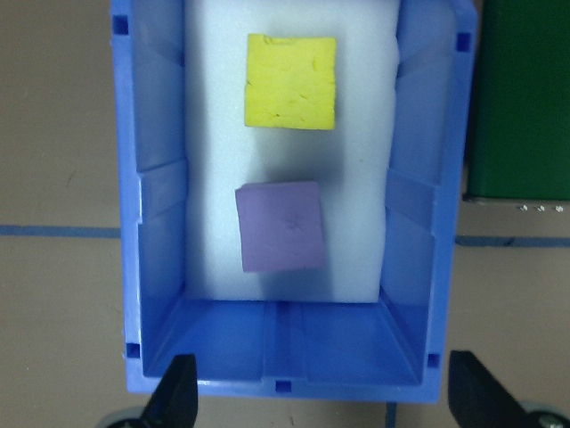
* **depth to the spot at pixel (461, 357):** 13cm
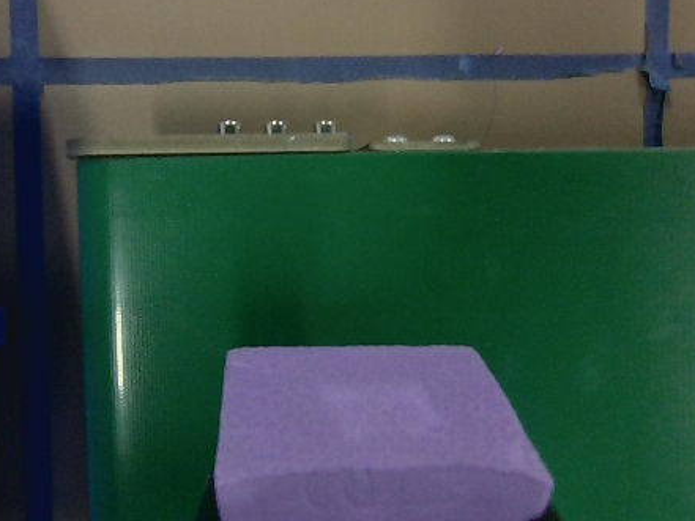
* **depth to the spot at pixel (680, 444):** 24cm
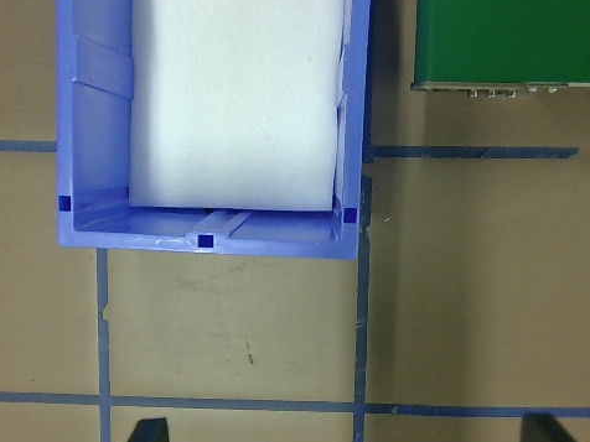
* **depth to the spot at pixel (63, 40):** 39cm
